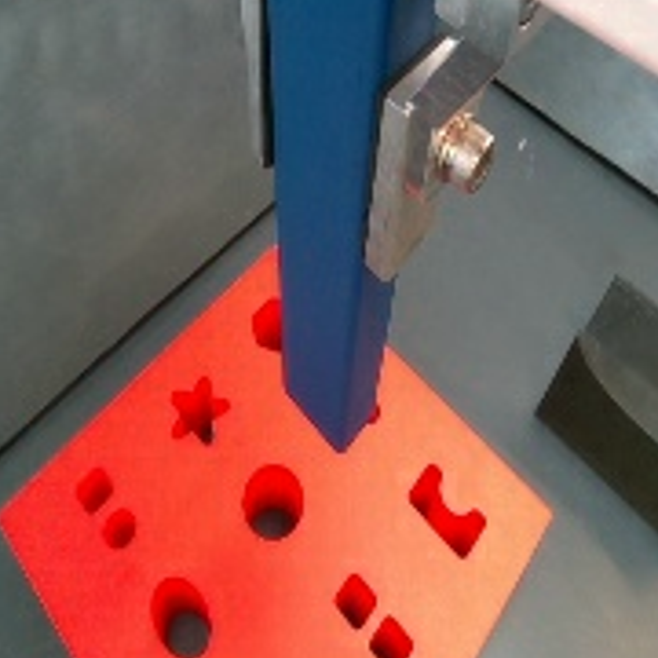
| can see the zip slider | nope |
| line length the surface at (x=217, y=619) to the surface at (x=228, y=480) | 0.06 m |
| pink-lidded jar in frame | nope |
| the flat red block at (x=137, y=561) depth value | 0.31 m |
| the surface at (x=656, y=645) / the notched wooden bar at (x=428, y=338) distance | notched wooden bar not visible |
